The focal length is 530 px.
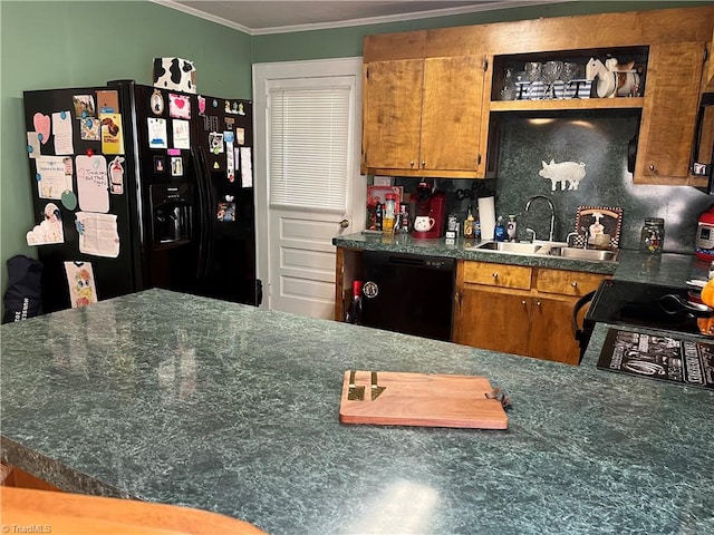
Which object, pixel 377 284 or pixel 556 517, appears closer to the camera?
pixel 556 517

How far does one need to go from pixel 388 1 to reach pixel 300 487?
3.34 metres

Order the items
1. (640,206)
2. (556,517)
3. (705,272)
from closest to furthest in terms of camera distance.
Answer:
(556,517)
(705,272)
(640,206)

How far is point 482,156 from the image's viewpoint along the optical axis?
10.6 feet

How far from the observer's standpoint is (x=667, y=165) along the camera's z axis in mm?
2795

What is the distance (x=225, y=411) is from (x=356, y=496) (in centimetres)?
36

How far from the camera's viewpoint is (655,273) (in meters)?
2.54

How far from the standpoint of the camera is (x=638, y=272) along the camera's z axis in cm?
256

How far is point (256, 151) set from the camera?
445 cm

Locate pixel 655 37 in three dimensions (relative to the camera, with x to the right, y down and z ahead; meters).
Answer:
(1.55, -1.20, 2.74)

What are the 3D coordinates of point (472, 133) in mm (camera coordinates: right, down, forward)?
(708, -824, 3234)

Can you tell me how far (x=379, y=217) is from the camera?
12.8ft

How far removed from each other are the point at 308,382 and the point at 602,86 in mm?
2690

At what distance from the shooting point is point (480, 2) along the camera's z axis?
11.0 ft

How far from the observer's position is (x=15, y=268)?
9.39 feet

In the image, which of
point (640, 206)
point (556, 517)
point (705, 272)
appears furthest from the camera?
point (640, 206)

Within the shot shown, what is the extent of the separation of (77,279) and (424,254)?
1978mm

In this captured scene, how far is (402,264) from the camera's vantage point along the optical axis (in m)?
3.22

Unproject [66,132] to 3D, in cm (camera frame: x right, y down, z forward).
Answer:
(-153, -71, 277)

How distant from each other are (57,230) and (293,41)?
2291mm

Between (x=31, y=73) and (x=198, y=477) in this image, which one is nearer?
(x=198, y=477)

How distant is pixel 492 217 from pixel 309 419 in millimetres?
2818
